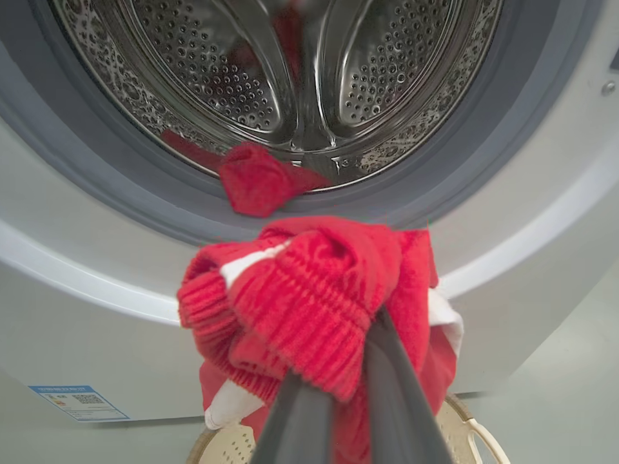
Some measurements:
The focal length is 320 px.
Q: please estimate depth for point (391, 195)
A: approximately 24.9 centimetres
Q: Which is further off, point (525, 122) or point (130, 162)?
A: point (130, 162)
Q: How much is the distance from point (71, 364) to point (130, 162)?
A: approximately 21.0 centimetres
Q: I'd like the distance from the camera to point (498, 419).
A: approximately 45.5 centimetres
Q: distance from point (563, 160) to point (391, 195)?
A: approximately 12.4 centimetres
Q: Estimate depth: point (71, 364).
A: approximately 30.1 centimetres
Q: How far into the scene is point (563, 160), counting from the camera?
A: approximately 20.3 centimetres
